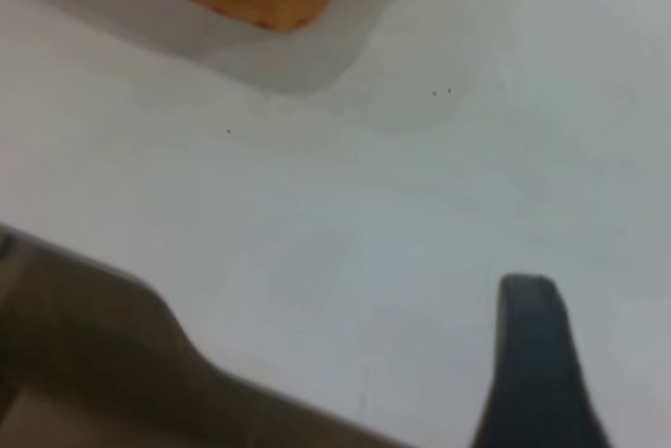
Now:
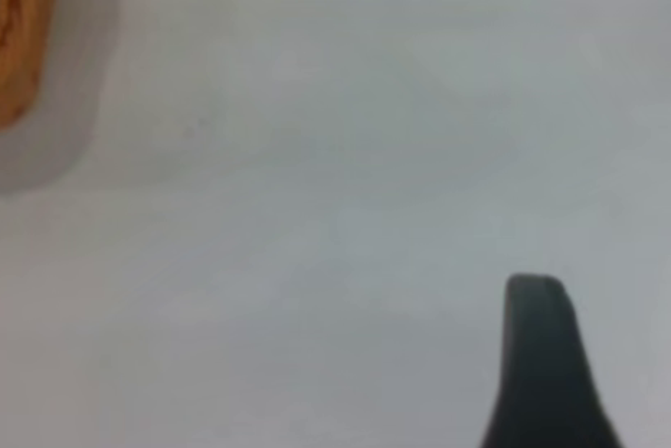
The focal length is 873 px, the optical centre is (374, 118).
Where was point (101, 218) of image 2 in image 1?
[334, 141]
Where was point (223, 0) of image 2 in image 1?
out of view
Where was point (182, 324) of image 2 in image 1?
[370, 261]
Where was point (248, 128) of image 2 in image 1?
[487, 112]
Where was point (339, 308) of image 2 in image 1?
hidden
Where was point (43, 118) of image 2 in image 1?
[316, 37]
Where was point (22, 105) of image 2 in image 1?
[305, 19]
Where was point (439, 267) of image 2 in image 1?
[624, 310]
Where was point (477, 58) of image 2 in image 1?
out of view
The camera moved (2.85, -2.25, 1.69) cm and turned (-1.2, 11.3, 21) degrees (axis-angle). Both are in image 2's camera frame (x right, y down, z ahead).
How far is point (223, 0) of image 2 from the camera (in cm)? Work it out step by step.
Match in image 1: out of view, so can't triangulate
Estimated depth ≈ 48.6 cm
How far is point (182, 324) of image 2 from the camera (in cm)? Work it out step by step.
Match in image 1: (370, 261)
Lens distortion: small
Without the rotation = (370, 261) rotated by (1.2, -11.3, -21) degrees = (249, 268)
Parallax in x = 249 - 182 = 67 px
Pixels from centre = 249 - 374 = -125 px
Depth = (focal length × move right - pixels from centre × move ahead) / parallax = (873 × 2.85 - (-125) × 1.69) / 67 = (2488.05 - (-211.25)) / 67 = 2699.3 / 67 = 40.3 cm
